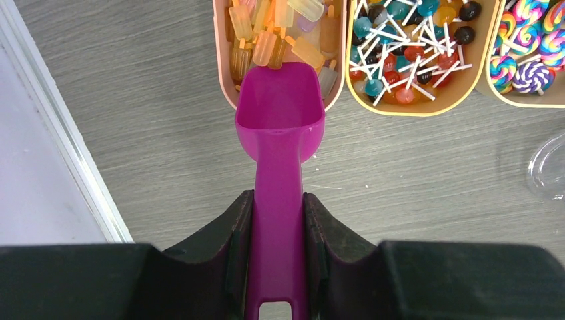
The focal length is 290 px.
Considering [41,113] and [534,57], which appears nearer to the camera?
[534,57]

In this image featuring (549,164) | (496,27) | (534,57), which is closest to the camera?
(496,27)

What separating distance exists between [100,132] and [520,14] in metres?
0.394

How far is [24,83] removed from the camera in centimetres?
31.4

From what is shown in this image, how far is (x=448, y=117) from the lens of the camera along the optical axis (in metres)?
0.271

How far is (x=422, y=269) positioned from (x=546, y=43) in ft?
0.981

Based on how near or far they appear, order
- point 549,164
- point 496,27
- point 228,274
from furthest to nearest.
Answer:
point 549,164, point 496,27, point 228,274

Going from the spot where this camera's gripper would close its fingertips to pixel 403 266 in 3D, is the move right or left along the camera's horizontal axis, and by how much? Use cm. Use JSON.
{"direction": "right", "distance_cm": 1.6}

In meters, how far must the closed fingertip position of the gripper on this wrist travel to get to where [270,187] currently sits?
0.024

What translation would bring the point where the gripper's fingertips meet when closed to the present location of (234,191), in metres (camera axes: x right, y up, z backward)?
(-0.051, -0.015, -0.173)

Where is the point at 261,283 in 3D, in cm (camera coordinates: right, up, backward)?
(-0.7, -4.0, -9.4)

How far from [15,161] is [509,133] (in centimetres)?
52.2

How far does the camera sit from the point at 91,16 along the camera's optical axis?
10.43 inches

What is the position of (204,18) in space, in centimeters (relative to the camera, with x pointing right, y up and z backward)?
(-7.0, 12.9, -25.8)

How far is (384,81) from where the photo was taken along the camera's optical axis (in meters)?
0.241

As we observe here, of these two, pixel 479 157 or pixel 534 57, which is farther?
pixel 479 157

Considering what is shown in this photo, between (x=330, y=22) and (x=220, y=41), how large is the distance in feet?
0.291

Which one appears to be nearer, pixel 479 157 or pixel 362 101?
pixel 362 101

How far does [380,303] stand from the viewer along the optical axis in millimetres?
40

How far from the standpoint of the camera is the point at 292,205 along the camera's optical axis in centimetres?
11.9

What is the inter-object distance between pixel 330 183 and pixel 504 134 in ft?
0.562

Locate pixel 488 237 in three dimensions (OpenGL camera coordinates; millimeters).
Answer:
(228, -83, -315)

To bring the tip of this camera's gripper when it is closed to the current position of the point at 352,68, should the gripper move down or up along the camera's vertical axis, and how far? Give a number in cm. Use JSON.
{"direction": "up", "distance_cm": 9.4}

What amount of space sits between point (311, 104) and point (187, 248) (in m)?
0.151

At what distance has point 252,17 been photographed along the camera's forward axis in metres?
0.237

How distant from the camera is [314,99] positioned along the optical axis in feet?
0.673

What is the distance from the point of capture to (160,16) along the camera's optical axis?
0.260 metres
